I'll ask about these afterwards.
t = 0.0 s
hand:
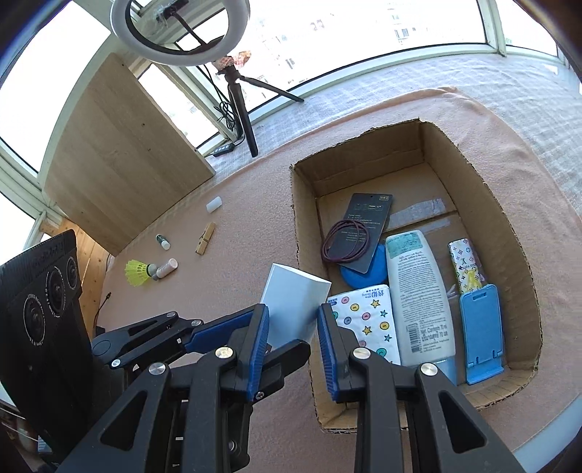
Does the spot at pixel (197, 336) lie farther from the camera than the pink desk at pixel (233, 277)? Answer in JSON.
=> {"estimate": false}
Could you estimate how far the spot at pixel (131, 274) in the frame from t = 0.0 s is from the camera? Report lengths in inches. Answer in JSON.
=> {"estimate_in": 15}
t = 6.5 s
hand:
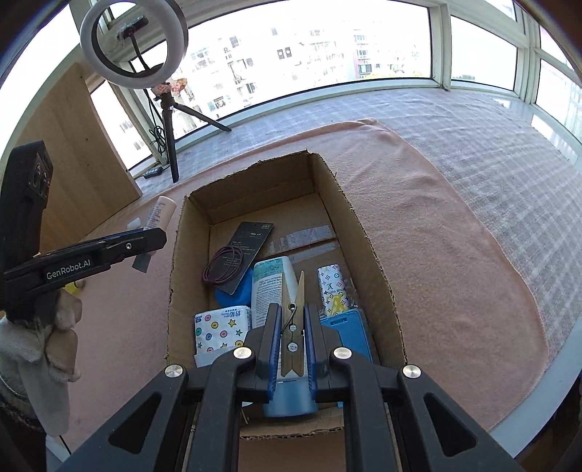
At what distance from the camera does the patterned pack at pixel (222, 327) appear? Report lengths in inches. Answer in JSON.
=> {"estimate_in": 7}
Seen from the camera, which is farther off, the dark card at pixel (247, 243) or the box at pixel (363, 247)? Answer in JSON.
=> {"estimate": "dark card"}
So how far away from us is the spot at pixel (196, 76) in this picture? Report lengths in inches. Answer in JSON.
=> {"estimate_in": 16}
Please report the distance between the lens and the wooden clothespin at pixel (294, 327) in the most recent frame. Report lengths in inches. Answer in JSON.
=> {"estimate_in": 4}
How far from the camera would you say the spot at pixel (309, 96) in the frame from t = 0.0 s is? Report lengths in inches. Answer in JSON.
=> {"estimate_in": 17}
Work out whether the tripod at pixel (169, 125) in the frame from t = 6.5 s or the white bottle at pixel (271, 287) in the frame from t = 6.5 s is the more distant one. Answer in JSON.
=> {"estimate": "tripod"}
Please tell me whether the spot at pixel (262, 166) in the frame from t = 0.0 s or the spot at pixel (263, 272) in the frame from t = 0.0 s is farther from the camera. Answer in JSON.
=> {"estimate": "spot at pixel (262, 166) in the frame from t = 0.0 s"}
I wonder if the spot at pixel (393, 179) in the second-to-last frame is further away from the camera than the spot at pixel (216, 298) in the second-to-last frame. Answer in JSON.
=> {"estimate": false}
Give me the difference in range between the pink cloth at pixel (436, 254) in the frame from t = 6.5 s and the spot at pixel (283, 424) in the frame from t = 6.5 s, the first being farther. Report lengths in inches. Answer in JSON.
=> {"estimate_in": 3}
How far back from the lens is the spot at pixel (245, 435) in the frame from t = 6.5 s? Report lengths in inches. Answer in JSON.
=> {"estimate_in": 4}
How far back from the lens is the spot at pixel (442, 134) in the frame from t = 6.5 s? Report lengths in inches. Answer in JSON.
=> {"estimate_in": 13}
